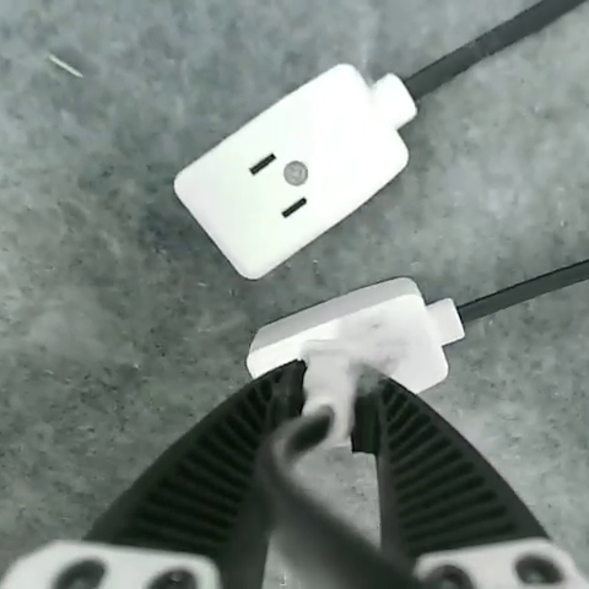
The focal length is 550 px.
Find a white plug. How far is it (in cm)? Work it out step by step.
Pixel: (325, 147)
Edge pixels: (208, 234), (406, 91)
Apparent size = √((406 - 208)² + (234 - 91)²) = 244 px
Actual size ≈ 5.7 cm
Distance = focal length · actual size / apparent size = 550 · 5.7 / 244 = 12.8 cm
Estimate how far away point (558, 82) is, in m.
0.140
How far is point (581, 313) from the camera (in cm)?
16.0
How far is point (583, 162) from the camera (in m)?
0.146
